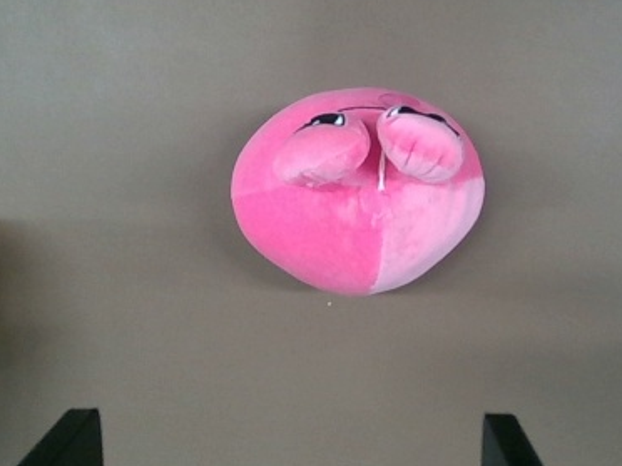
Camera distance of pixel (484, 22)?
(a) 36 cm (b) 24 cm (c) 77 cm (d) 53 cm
(d) 53 cm

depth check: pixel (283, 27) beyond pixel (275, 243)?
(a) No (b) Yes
(b) Yes

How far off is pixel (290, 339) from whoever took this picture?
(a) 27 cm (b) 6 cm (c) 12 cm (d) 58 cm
(d) 58 cm

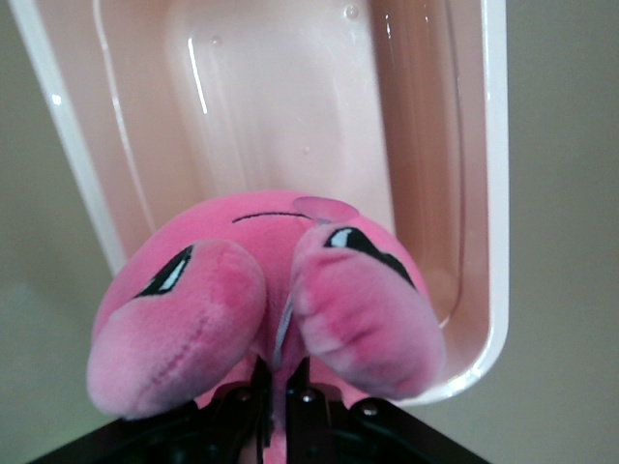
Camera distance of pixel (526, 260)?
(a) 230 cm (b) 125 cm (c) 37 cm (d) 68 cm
(c) 37 cm

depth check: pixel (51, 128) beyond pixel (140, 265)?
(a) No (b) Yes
(b) Yes

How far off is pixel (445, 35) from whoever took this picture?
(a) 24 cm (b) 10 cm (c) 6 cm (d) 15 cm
(a) 24 cm

